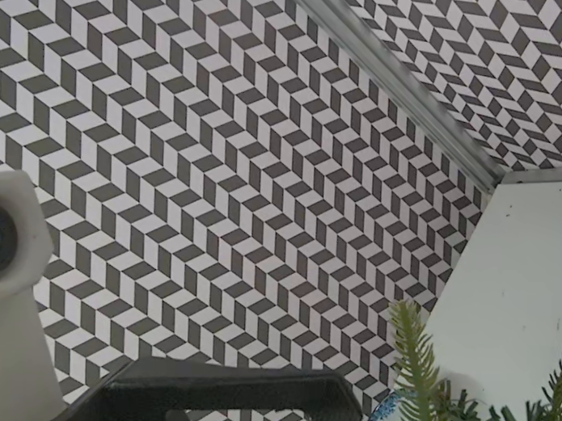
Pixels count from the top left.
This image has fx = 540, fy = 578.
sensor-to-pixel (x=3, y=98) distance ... 0.559 m
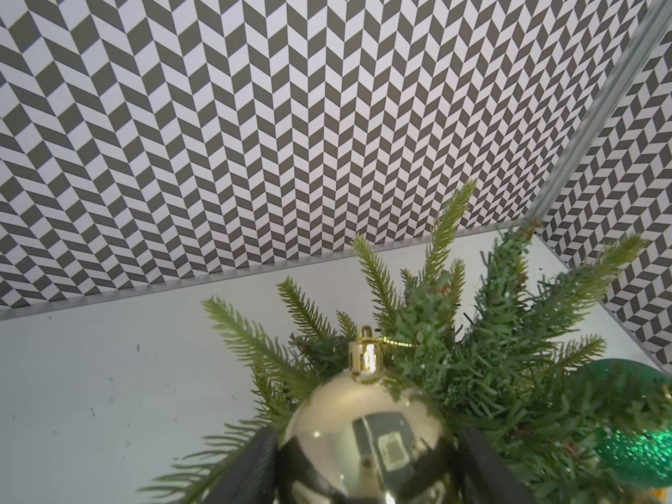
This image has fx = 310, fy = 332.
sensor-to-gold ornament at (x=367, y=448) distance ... 0.078 m
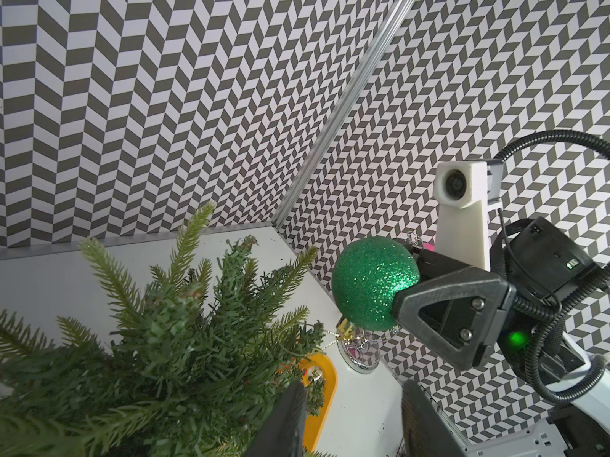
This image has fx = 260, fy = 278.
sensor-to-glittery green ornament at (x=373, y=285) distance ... 0.141 m
